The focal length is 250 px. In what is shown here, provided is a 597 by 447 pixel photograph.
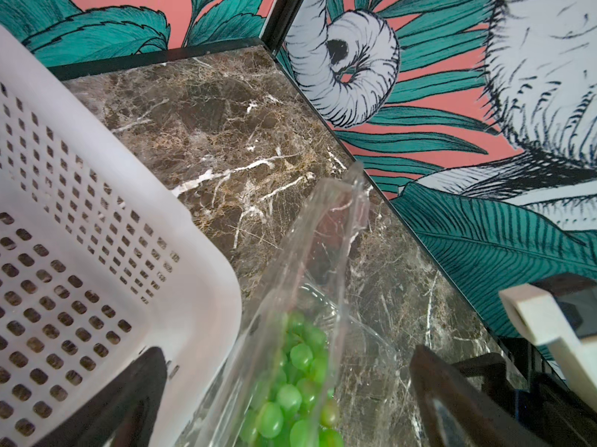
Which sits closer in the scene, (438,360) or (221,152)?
(438,360)

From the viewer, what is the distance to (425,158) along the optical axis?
0.444 metres

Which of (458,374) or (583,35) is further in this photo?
(583,35)

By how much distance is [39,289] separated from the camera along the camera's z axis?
0.550ft

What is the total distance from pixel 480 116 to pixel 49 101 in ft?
1.556

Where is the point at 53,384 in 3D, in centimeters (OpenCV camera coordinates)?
(-16.0, 9.9, 15.8)

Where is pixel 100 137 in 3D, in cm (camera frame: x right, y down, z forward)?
(-10.7, -4.4, 12.9)

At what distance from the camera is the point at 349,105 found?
1.553 ft

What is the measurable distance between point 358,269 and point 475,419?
283mm

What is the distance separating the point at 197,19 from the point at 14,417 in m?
0.428

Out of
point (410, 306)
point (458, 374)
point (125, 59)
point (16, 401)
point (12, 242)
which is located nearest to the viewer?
point (458, 374)

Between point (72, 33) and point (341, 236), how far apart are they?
0.376m

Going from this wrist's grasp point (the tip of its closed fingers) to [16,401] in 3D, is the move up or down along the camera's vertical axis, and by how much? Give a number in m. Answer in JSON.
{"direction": "down", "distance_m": 0.054}

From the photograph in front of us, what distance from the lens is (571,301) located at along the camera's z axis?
15.9 cm

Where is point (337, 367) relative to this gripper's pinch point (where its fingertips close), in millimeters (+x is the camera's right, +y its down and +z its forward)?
(45, 93, 174)

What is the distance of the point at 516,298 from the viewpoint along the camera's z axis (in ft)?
0.560

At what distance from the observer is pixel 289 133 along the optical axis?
0.376 metres

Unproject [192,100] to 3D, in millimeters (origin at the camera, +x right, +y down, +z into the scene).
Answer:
(-133, -145, 305)

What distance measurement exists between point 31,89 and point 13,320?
0.138 meters

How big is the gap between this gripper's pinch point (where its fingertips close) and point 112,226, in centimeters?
14.1

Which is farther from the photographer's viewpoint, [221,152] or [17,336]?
[221,152]

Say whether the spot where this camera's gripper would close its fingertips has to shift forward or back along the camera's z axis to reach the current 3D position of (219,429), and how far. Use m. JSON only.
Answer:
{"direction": "forward", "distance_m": 0.104}

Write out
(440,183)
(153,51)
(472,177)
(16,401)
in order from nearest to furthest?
(16,401) → (153,51) → (472,177) → (440,183)

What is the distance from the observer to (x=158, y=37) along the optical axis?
1.043 feet

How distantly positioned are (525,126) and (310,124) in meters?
0.295

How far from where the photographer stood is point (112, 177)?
0.420 ft

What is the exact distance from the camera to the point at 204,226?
0.255 meters
